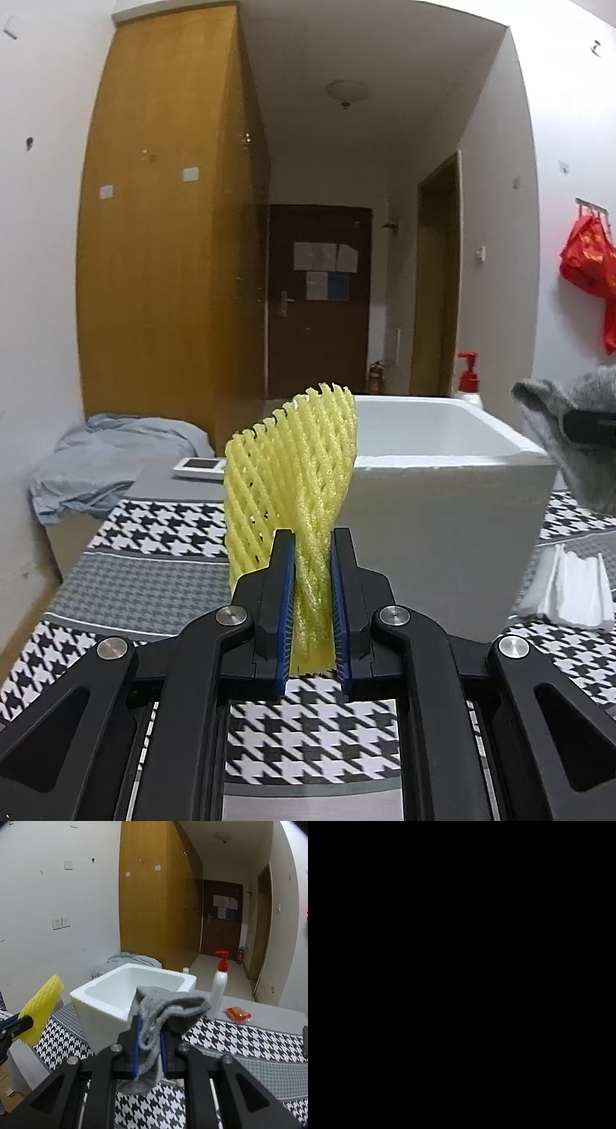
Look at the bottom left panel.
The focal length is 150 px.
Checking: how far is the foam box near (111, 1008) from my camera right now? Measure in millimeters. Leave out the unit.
187
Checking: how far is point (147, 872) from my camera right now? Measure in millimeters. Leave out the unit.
1234
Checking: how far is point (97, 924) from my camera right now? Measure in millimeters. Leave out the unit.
1324
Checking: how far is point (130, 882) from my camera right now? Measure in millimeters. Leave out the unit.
1354
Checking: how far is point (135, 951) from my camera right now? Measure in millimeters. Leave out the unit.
1670
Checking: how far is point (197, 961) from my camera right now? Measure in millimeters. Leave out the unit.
3268
